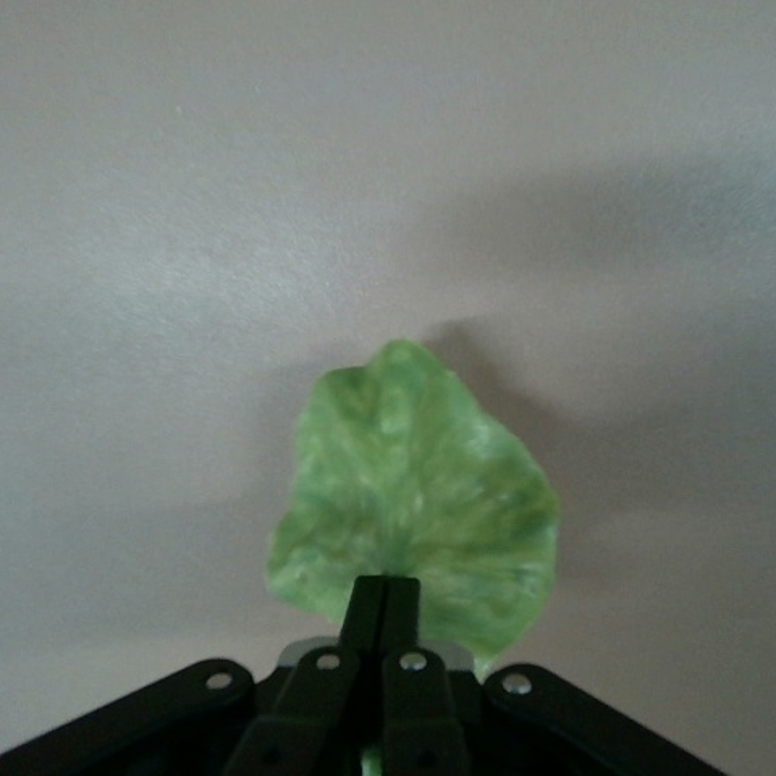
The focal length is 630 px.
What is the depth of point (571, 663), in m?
0.261
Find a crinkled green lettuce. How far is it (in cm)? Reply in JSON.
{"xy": [414, 485], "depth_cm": 17.0}
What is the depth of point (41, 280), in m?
0.240
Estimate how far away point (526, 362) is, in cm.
23.5
